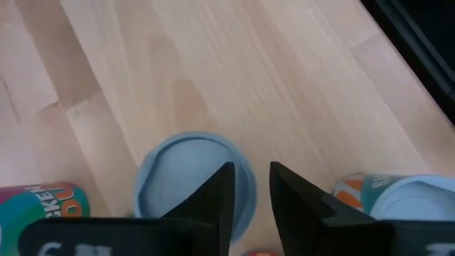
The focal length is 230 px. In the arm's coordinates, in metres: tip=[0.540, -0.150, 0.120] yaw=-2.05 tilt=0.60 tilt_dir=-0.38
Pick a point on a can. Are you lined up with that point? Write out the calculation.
Can: at (32, 203)
Spot straight below the gripper: (249, 176)
Gap right in the picture ≈ -0.160 m
Gap up in the picture ≈ -0.019 m
Picture right, in the arm's axes = (cos(yaw), sin(yaw)) = (cos(-2.05), sin(-2.05)) = (-0.461, -0.887)
Picture up, in the arm's axes = (-sin(yaw), cos(yaw)) = (0.887, -0.461)
Move = gap right · picture right + gap up · picture up = -0.160 · (-0.461, -0.887) + (-0.019) · (0.887, -0.461) = (0.057, 0.151) m
Target = tip + move = (0.540, -0.150) + (0.057, 0.151) = (0.597, 0.001) m
Distance to move = √(0.057² + 0.151²) = 0.161 m
Lined up (within 0.02 m)? 0.161 ≥ 0.02, so no
